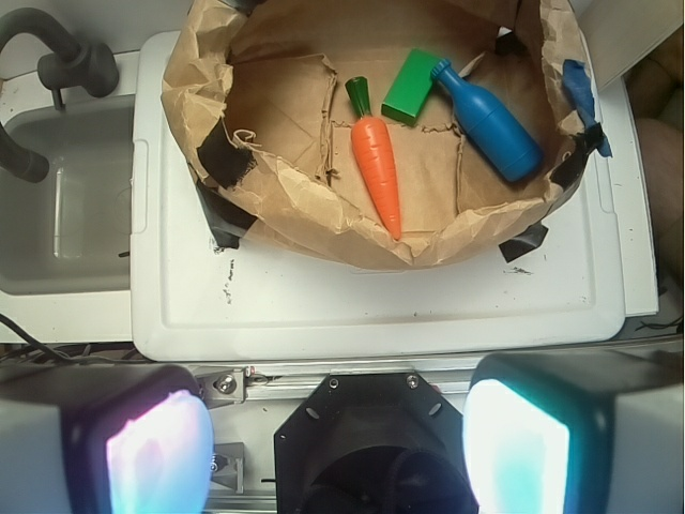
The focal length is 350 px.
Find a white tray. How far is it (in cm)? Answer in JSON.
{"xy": [376, 311], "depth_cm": 28.5}
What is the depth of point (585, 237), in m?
0.29
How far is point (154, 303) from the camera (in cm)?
29.7
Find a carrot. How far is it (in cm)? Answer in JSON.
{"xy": [378, 169], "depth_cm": 27.2}
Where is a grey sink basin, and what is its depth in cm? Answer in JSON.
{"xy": [64, 214], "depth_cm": 35.6}
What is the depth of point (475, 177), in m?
0.28
